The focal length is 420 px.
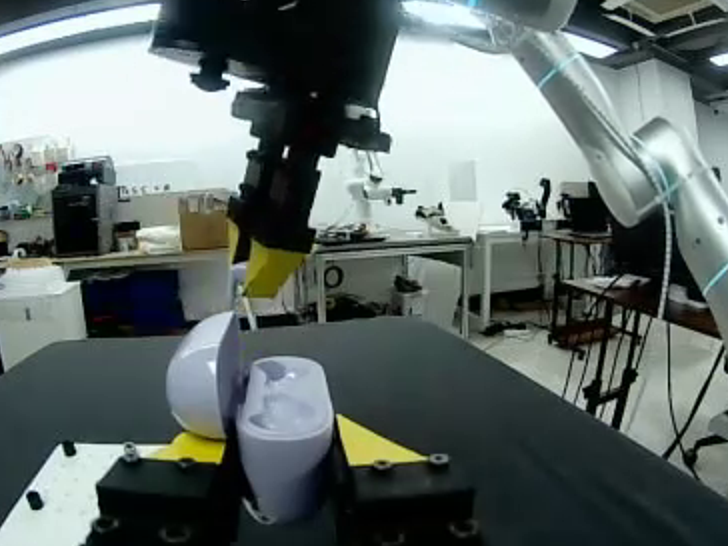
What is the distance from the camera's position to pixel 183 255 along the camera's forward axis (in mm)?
2286

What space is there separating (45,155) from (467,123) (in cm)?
343.4

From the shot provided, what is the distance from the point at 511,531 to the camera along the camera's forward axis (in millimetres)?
233

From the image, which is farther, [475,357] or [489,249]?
[489,249]

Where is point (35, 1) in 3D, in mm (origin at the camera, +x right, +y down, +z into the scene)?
(-2373, -2096, 1947)

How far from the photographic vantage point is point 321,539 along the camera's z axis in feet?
0.770

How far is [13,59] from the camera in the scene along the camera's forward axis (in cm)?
230.1

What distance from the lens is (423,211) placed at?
2.626 meters

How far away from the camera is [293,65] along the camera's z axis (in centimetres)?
16.3

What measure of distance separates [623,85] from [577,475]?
16.117 ft

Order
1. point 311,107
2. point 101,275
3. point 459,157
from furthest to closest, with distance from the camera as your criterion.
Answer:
point 459,157, point 101,275, point 311,107

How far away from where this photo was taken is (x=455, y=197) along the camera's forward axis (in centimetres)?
303.6

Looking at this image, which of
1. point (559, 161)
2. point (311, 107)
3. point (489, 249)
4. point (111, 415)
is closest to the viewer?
point (311, 107)

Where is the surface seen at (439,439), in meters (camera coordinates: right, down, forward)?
(0.072, 0.149, 0.360)

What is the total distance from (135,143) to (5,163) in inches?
47.45

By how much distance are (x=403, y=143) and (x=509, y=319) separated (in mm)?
1670

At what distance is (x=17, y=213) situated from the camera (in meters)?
2.441

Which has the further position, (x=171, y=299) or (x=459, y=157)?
(x=459, y=157)

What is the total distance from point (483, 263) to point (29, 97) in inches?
152.80

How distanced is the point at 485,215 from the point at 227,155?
2113 mm

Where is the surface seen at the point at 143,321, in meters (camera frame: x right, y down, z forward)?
(-1.471, 0.335, 2.549)

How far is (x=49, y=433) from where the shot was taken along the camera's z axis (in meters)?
0.315

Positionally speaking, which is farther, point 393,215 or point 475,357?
point 393,215
